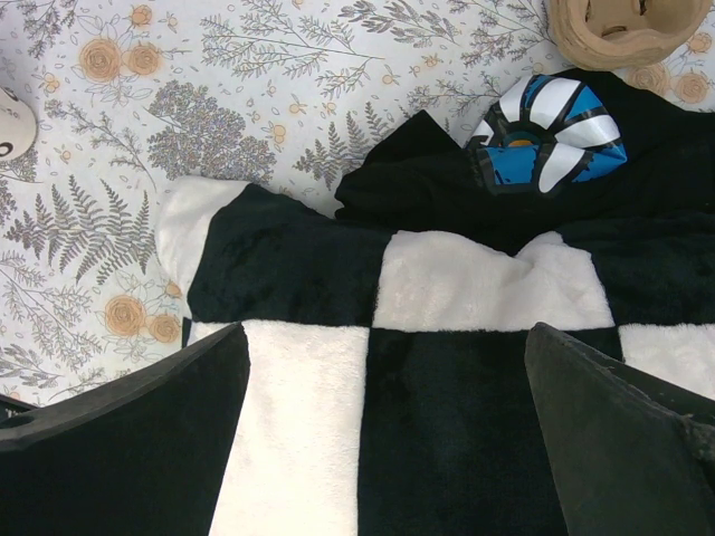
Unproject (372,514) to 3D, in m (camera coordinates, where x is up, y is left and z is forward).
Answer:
(-0.141, -0.009, 0.274)

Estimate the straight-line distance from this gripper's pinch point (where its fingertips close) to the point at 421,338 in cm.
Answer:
14.6

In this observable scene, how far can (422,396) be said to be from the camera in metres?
0.279

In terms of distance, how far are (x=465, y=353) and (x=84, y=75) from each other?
43.3 cm

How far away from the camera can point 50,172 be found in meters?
0.473

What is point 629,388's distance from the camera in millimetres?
88

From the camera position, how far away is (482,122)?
1.286 feet

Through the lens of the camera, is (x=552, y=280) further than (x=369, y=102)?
No

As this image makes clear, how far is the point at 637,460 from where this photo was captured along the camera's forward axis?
7.8 centimetres

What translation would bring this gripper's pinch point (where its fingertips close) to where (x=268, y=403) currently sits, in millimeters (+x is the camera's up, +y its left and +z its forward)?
(-64, 63, 152)

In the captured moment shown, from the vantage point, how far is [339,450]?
0.934 ft

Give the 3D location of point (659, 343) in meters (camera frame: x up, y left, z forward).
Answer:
(-0.042, -0.168, 0.257)

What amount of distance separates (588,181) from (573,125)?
0.044m

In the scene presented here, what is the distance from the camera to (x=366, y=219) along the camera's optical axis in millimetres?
377

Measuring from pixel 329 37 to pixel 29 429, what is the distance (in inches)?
17.12

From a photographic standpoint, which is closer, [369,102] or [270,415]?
[270,415]

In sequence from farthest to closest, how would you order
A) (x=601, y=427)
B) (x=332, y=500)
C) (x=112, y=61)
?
(x=112, y=61)
(x=332, y=500)
(x=601, y=427)

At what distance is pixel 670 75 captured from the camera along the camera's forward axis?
1.347 feet

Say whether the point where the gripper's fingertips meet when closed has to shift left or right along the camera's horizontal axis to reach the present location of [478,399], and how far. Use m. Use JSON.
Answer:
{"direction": "right", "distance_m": 0.059}

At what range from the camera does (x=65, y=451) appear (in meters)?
0.068

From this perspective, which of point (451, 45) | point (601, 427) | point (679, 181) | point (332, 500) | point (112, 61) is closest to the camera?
point (601, 427)

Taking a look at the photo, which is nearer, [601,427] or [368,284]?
[601,427]

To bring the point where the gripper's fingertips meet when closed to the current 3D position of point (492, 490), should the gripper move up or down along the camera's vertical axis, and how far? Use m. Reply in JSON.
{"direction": "down", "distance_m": 0.102}

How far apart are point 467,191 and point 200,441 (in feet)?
0.947

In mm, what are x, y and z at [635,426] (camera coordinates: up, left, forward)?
(-27, -48, 79)
